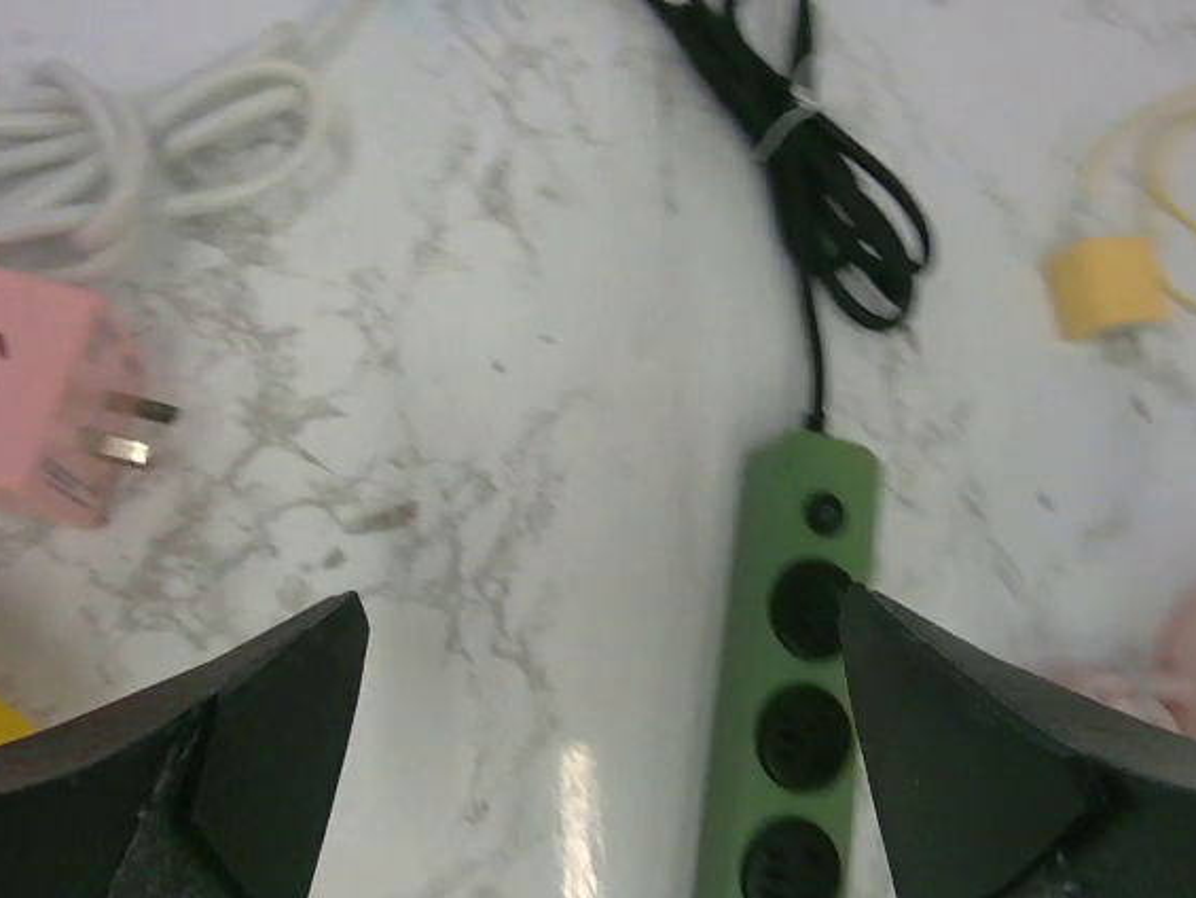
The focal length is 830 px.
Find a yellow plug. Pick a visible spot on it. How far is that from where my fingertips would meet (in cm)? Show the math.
Where the fingertips would meet: at (599, 615), depth ≈ 14.9 cm
Yellow plug: at (1108, 284), depth ≈ 37.2 cm
Forward = object depth − fingertip depth = 37.2 − 14.9 = 22.3 cm
Right of the fingertips ≈ 22.7 cm
Down from the fingertips ≈ -12.1 cm
Straight-line distance = √(forward² + right² + down²) = √(22.3² + 22.7² + (-12.1)²) = 34.0 cm
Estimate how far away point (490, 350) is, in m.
0.313
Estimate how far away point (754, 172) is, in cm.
36.2
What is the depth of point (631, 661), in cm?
30.5
